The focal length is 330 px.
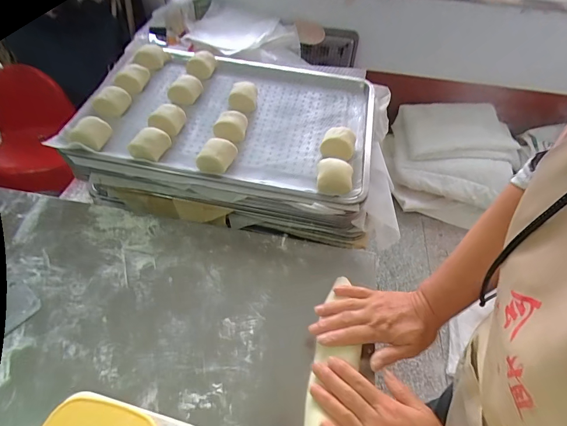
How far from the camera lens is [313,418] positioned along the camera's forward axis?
15.78 inches

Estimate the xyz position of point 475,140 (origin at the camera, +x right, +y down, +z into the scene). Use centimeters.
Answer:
(98.0, -36.8, 168.8)

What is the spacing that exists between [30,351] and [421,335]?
546 millimetres

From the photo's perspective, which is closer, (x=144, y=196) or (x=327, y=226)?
(x=327, y=226)

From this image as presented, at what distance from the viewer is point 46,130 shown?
4.969ft

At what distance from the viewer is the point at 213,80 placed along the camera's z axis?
2.577 ft

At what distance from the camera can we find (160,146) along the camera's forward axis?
2.013 feet

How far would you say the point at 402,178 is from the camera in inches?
60.73

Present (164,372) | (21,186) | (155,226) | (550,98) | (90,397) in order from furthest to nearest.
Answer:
(550,98) > (21,186) > (155,226) > (164,372) > (90,397)

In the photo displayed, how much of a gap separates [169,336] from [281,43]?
1373 millimetres

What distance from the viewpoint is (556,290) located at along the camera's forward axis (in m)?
0.192

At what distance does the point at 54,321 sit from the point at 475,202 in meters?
1.609

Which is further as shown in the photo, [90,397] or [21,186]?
[21,186]

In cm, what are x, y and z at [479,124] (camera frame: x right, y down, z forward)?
(102.1, -46.3, 172.2)

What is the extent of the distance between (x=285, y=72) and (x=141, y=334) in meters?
0.650

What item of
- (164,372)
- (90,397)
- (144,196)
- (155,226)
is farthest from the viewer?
(144,196)

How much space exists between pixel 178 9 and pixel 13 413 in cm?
166.8

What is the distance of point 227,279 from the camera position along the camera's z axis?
0.550 m

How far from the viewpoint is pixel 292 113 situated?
2.388ft

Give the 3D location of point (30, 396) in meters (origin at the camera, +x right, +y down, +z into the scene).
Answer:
(-0.336, 0.243, 0.438)

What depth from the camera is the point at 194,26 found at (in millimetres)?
1633

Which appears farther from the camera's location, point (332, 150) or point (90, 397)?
point (332, 150)

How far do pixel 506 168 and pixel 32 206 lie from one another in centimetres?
175.0
